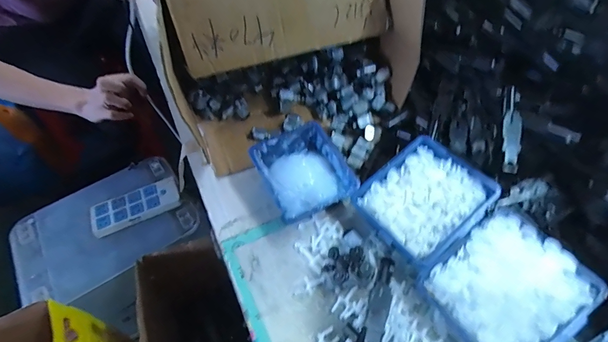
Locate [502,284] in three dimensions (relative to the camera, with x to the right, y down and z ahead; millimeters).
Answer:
(199, 113, 351)

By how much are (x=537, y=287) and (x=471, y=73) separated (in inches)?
12.59

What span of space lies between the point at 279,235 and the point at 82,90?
543 mm

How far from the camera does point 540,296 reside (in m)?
0.341

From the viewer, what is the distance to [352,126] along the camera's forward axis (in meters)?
0.545

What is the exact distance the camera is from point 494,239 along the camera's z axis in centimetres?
37.9

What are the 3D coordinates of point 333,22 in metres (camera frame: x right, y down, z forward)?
(0.041, -0.209, 0.493)

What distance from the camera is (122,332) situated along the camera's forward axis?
3.200 feet

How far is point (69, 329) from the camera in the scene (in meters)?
0.699

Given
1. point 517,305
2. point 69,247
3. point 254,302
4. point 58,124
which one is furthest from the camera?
point 58,124

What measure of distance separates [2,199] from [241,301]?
4.431 ft

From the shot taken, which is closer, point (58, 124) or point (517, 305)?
point (517, 305)

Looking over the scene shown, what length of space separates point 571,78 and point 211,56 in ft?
1.616

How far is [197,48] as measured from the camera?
45.6 cm

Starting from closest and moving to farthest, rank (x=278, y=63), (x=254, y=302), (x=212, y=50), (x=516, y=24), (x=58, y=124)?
1. (x=254, y=302)
2. (x=212, y=50)
3. (x=516, y=24)
4. (x=278, y=63)
5. (x=58, y=124)

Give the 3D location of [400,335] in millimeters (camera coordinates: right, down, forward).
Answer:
(102, 175, 371)

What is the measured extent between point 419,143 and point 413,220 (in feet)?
0.357

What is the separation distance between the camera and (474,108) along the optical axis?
0.504 m

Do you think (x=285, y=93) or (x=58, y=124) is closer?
(x=285, y=93)

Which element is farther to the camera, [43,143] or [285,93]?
[43,143]

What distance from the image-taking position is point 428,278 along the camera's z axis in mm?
373

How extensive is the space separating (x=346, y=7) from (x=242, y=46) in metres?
0.156

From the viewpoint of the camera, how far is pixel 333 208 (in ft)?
1.582
